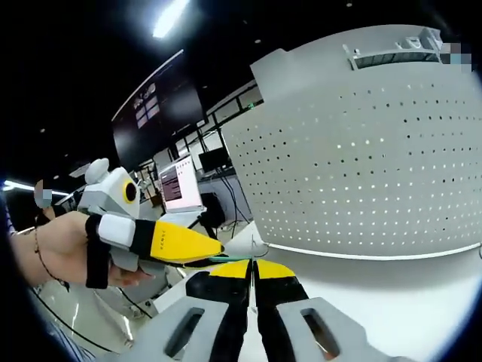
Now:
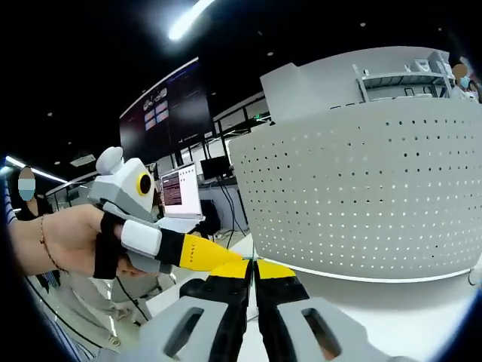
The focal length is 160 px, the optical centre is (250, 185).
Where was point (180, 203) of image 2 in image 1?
[180, 196]
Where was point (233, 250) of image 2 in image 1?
[235, 239]
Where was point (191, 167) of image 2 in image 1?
[187, 158]
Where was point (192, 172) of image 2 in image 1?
[189, 164]
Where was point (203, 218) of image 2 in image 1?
[205, 209]
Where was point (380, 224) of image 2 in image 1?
[386, 196]
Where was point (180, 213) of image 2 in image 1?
[181, 207]
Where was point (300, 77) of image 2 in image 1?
[291, 61]
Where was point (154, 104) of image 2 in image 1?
[143, 101]
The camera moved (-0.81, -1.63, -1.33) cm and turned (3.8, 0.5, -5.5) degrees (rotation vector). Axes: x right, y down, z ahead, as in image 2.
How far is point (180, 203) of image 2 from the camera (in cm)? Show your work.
Match in image 1: (180, 196)
Lens distortion: too large to triangulate
Depth by eye ~ 71.5 cm
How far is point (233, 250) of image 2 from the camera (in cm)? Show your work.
Match in image 1: (235, 239)
Lens distortion: small
Without the rotation = (235, 239) rotated by (-3.8, -0.5, 5.5) degrees = (227, 249)
Parallax in x = 227 - 233 = -6 px, too small to triangulate
Depth by eye ~ 57.2 cm
